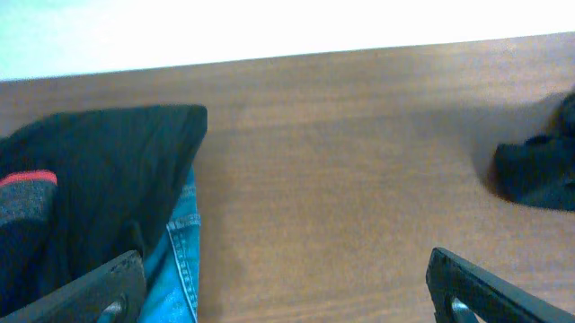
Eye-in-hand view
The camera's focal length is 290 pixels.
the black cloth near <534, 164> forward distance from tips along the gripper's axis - 10 in
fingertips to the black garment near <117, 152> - 11 in
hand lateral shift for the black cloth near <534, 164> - right by 12 in
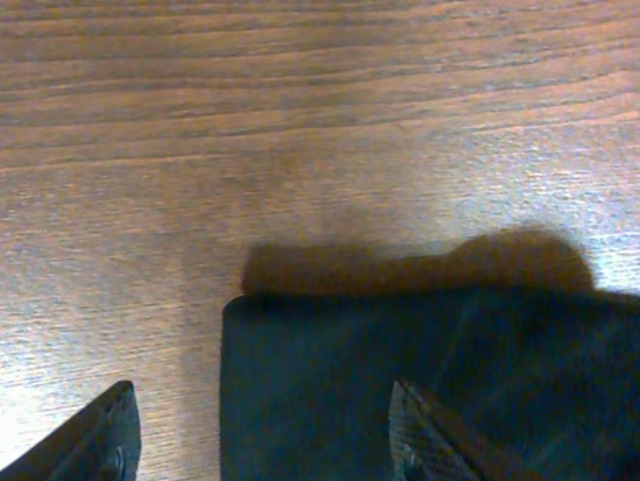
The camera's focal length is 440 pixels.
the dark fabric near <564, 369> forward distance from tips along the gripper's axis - 3 in
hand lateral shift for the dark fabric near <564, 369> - right by 5 in
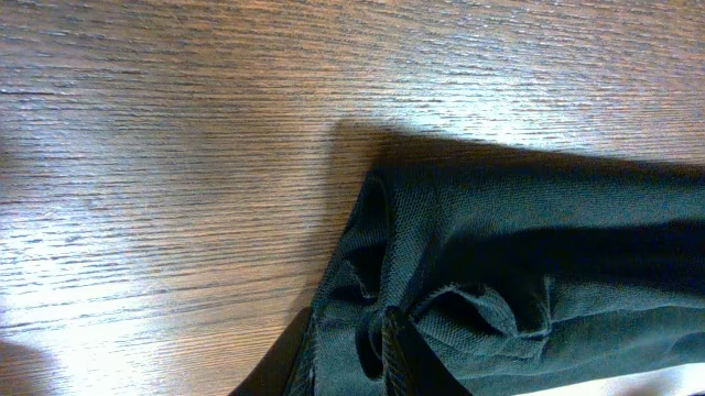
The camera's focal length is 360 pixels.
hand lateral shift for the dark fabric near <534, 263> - right by 3 in
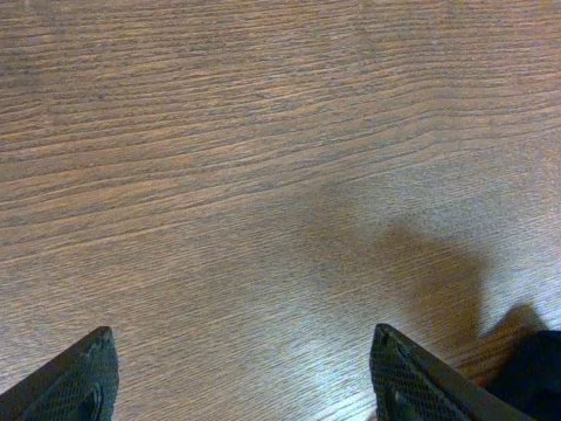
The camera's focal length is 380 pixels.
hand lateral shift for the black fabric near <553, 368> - right by 8 in
